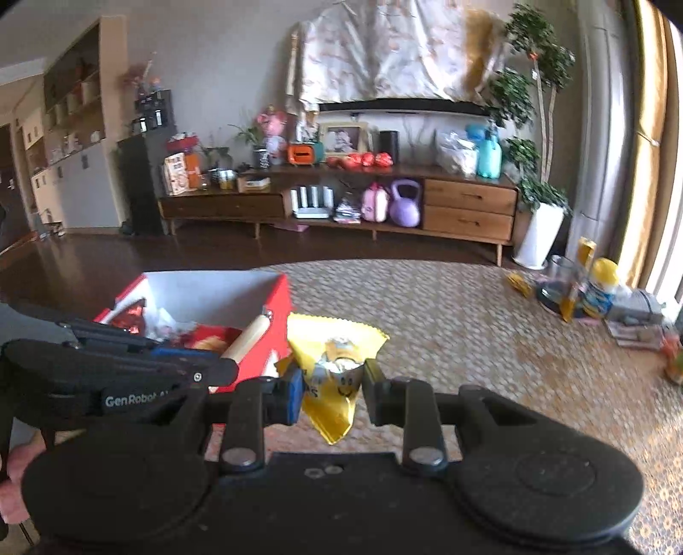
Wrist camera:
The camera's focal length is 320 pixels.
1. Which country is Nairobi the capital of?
Nairobi is the capital of Kenya.
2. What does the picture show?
A black gripper holds a yellow packet above a patterned surface in a living room, with a red and white box nearby and a wooden cabinet in the background.
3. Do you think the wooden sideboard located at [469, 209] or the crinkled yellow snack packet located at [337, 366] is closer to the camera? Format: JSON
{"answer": "crinkled yellow snack packet"}
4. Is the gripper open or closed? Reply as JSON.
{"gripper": "closed"}
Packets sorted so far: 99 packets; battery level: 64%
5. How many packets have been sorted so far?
So far, 99 packets have been sorted.
